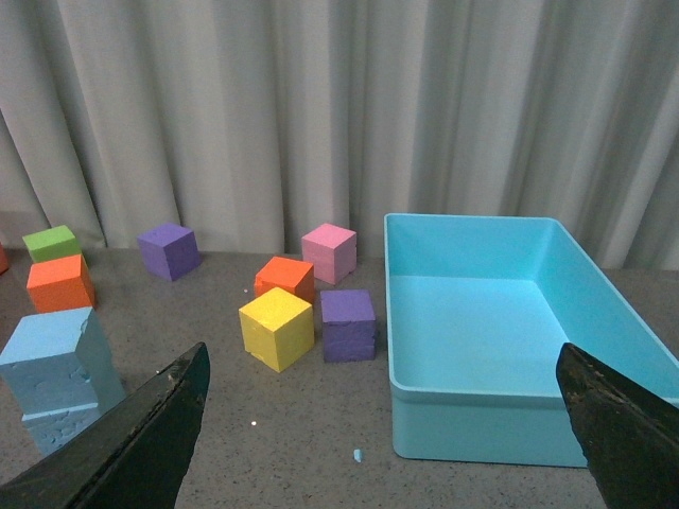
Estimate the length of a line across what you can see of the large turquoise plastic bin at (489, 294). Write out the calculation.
True span ≈ 26.7 cm
Opposite edges: (388, 340), (658, 340)
Apparent span = 658 - 388 = 270 px
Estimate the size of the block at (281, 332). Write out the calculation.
True span ≈ 8.2 cm
Opposite edges: (255, 299), (300, 355)
Apparent span = √((300 - 255)² + (355 - 299)²) = 72 px
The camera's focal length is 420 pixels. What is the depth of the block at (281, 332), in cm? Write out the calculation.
Distance = focal length × true span / apparent span = 420 × 8.2 / 72 = 47.8 cm
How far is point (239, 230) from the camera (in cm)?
70.2
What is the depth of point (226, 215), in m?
0.70
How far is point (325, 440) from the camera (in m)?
0.40
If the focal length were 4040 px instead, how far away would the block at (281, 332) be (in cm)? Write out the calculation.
Distance = focal length × true span / apparent span = 4040 × 8.2 / 72 = 460.1 cm
